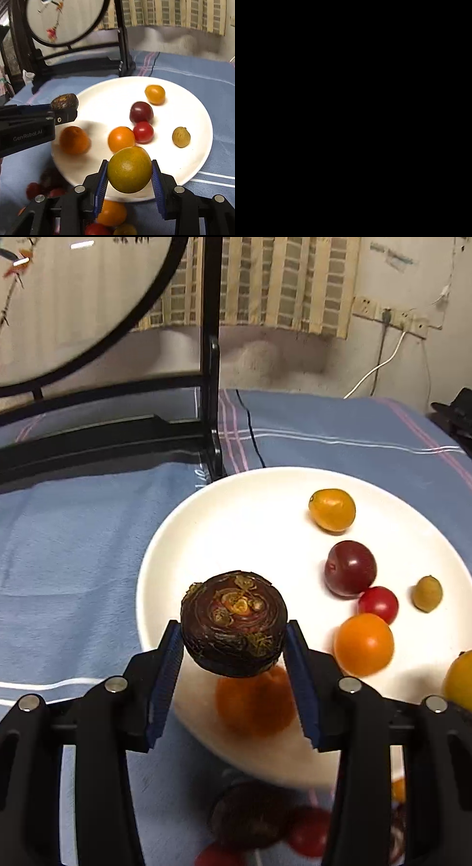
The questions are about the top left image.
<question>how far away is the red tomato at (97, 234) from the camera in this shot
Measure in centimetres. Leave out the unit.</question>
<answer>9.9</answer>
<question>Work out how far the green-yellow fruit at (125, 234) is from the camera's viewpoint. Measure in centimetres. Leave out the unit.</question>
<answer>9.9</answer>
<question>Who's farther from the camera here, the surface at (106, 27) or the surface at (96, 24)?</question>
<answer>surface at (106, 27)</answer>
